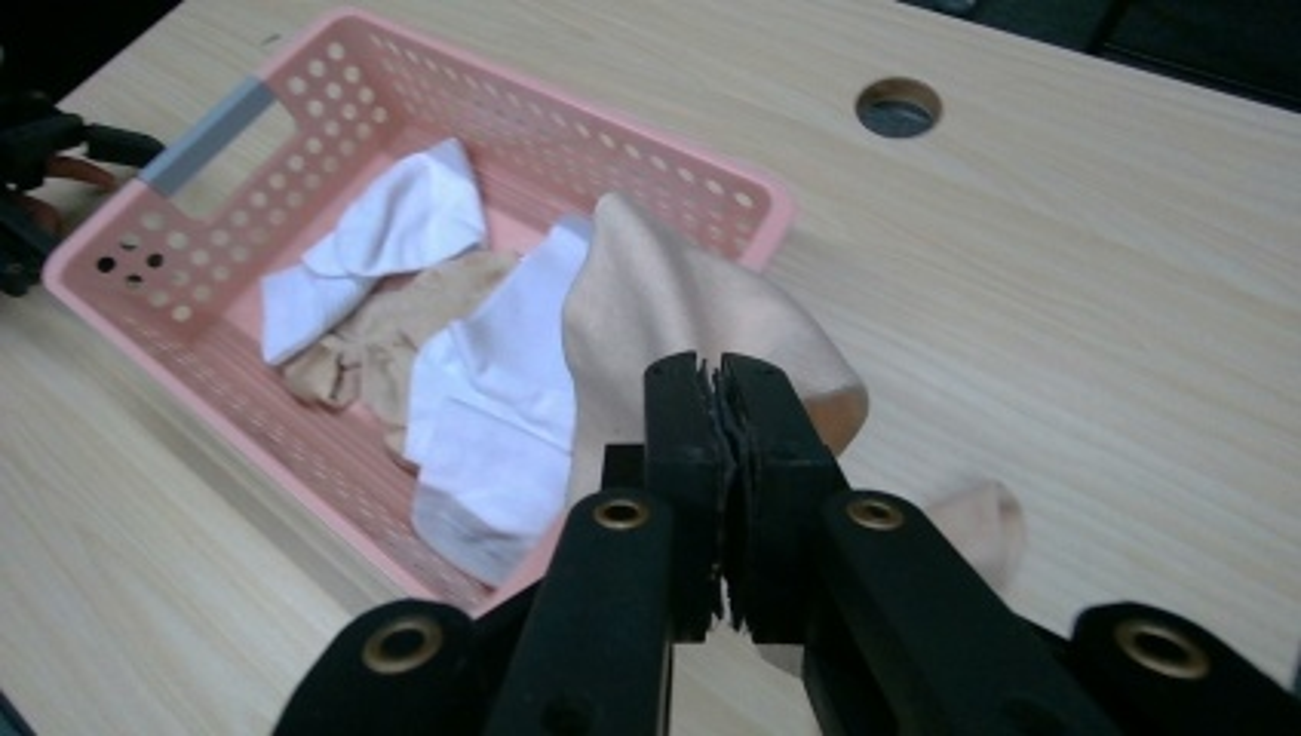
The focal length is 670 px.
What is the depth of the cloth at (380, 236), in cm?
37.3
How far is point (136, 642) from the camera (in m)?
0.313
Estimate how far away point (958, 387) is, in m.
0.313
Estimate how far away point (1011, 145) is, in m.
0.368
